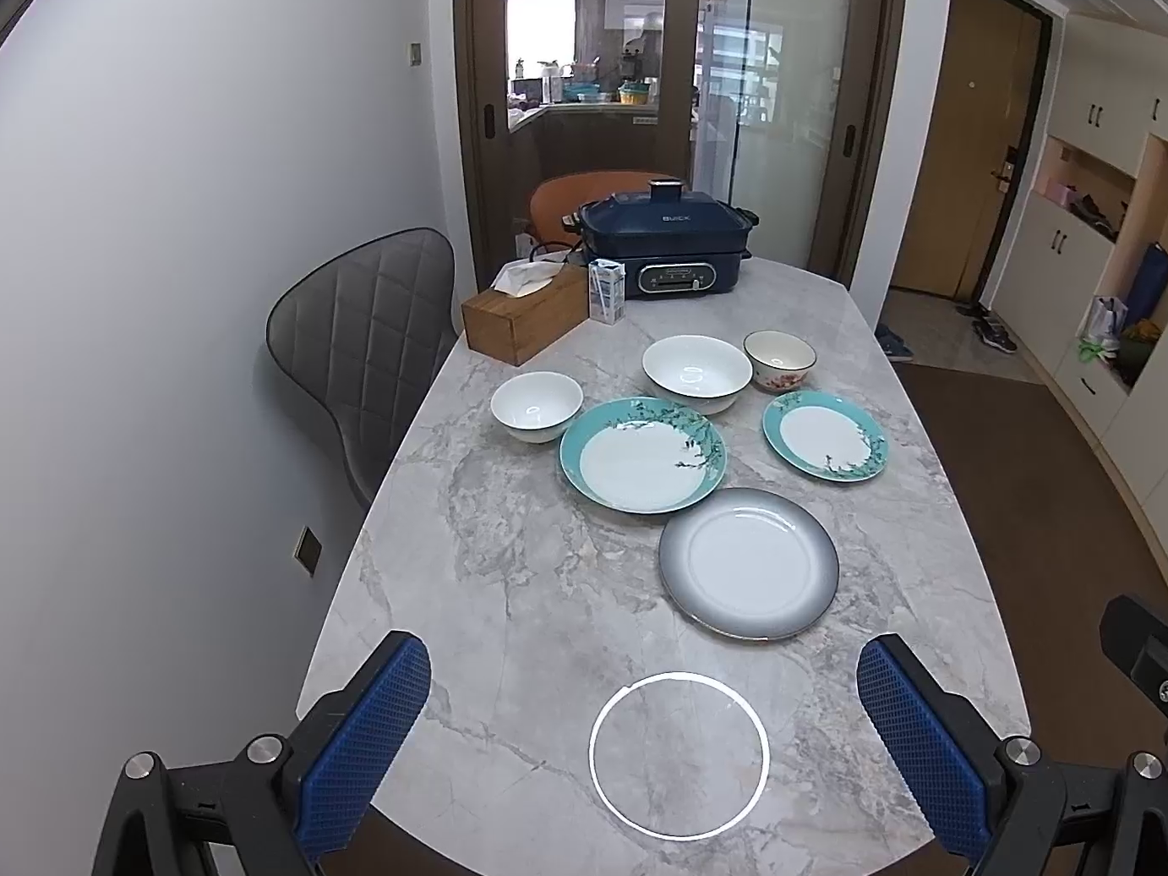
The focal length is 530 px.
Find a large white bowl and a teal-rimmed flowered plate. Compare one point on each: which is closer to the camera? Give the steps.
Large white bowl: at (702, 374), depth ≈ 78.5 cm
Teal-rimmed flowered plate: at (632, 454), depth ≈ 68.0 cm
Comparison: 68.0 < 78.5
Answer: teal-rimmed flowered plate
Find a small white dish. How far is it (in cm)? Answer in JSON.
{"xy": [783, 358], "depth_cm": 77.3}
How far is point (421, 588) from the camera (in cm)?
53.3
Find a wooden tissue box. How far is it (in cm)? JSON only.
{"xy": [505, 328], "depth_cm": 76.5}
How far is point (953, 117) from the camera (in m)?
1.993
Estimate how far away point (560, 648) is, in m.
0.495
